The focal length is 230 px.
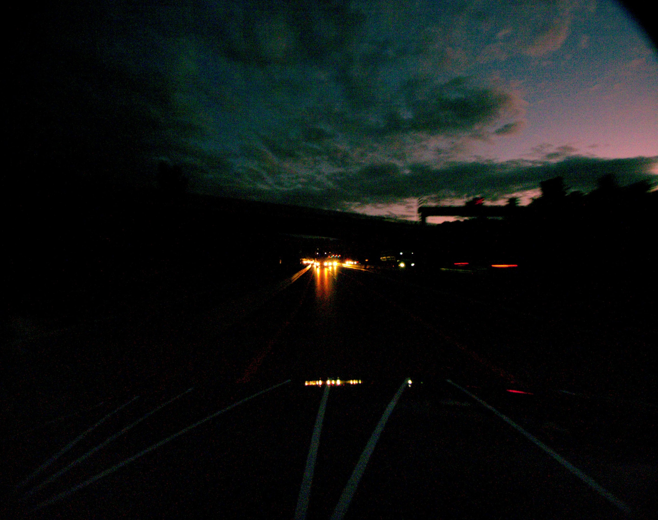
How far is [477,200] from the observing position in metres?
23.3

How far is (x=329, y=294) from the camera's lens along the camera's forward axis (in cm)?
1125

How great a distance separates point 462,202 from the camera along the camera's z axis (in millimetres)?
23379

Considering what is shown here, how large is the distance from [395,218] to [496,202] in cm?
1537

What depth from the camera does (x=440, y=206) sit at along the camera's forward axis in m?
23.5

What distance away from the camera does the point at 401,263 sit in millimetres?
43822

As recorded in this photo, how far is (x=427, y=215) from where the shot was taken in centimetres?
2351

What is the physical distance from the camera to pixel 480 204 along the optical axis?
23233 mm

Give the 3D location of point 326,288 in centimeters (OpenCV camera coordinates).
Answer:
(-22, 153, 1347)

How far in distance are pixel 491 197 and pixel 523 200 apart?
3685mm

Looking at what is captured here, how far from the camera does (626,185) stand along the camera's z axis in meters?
29.5

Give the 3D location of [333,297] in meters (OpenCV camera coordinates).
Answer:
(0.16, 1.56, 10.31)

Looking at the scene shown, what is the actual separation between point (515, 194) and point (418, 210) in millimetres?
9616

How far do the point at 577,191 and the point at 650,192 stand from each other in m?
20.8

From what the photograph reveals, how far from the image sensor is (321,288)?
1348 cm

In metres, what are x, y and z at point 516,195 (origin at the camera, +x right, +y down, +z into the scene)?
(18.77, -6.80, 23.32)
